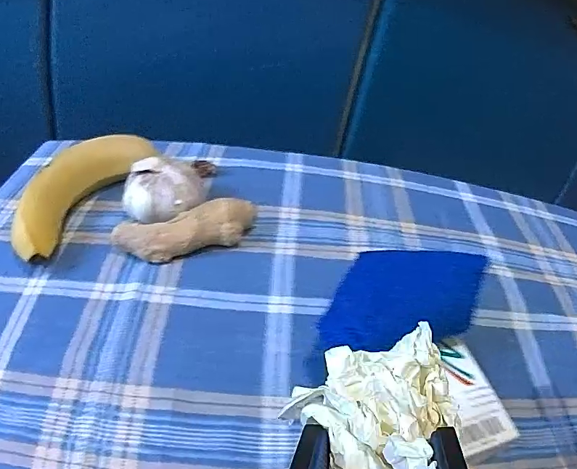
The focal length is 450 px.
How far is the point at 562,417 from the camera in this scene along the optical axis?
20.0 cm

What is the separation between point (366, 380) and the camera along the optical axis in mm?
117

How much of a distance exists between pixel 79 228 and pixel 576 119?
2.452 ft

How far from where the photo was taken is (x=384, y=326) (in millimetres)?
186

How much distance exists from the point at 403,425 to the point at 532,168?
732 mm

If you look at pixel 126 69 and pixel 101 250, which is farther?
pixel 126 69

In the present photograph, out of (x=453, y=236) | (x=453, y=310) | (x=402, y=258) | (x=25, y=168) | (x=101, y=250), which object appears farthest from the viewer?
(x=25, y=168)

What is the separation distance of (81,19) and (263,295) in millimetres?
401

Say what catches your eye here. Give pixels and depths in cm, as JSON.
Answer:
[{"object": "blue plaid tablecloth", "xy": [104, 371], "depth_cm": 20.2}, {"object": "banana", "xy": [60, 189], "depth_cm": 28.3}, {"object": "crumpled cream tissue wad", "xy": [383, 429], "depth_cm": 10.7}]

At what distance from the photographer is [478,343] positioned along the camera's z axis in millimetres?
240

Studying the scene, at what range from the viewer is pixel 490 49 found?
545 millimetres

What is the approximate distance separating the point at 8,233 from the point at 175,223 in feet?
0.45

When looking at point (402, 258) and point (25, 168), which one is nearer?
point (402, 258)

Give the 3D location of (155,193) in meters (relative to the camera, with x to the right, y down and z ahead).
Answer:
(-0.086, -0.028, 0.281)

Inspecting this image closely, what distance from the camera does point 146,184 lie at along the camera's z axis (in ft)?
0.93

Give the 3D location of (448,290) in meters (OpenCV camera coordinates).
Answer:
(0.074, 0.025, 0.197)

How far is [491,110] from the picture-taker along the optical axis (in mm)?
613

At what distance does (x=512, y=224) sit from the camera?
355 mm
